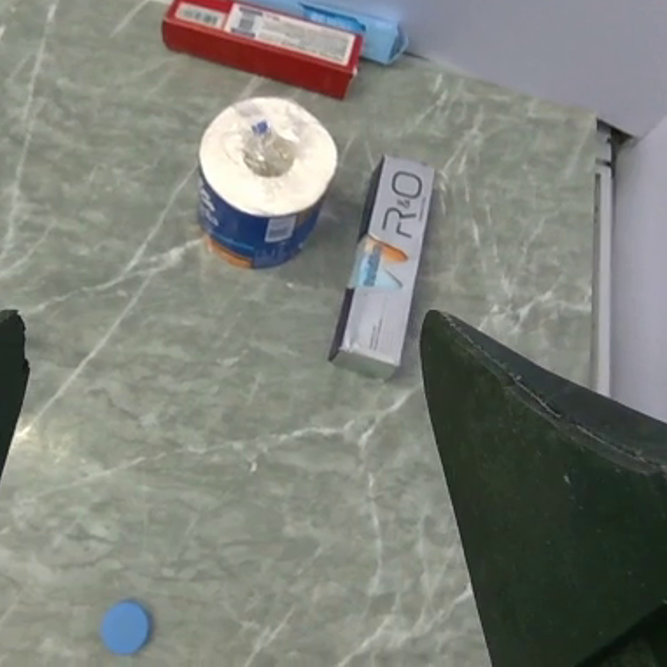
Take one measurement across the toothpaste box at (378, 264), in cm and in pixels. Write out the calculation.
Real size ≈ 5.1 cm
Opposite edges: (356, 259), (418, 274)
Size in the image = sqrt((418 - 356)^2 + (274 - 259)^2) = 64 px
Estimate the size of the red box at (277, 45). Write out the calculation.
Real size ≈ 18.5 cm
Opposite edges: (167, 14), (355, 68)
Size in the image = sqrt((355 - 167)^2 + (68 - 14)^2) = 196 px
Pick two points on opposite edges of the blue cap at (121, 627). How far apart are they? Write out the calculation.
Real size ≈ 3.2 cm
Opposite edges: (102, 627), (149, 627)
Size in the image = 149 - 102 = 47 px
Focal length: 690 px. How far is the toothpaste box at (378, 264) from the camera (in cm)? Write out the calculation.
Distance from the camera = focal length * real size / size in the image = 690 * 5.1 / 64 = 55.0 cm
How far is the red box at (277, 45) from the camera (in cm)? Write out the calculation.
Distance from the camera = focal length * real size / size in the image = 690 * 18.5 / 196 = 65.1 cm
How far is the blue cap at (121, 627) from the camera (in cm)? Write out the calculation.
Distance from the camera = focal length * real size / size in the image = 690 * 3.2 / 47 = 47.0 cm
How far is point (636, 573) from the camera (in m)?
0.066
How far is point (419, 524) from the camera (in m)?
0.518
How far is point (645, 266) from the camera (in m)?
0.624
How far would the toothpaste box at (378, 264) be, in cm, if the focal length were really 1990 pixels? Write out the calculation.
Distance from the camera = focal length * real size / size in the image = 1990 * 5.1 / 64 = 158.6 cm
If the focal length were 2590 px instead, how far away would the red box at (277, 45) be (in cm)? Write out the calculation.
Distance from the camera = focal length * real size / size in the image = 2590 * 18.5 / 196 = 244.5 cm
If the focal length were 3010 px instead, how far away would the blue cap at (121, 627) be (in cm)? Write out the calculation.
Distance from the camera = focal length * real size / size in the image = 3010 * 3.2 / 47 = 204.9 cm
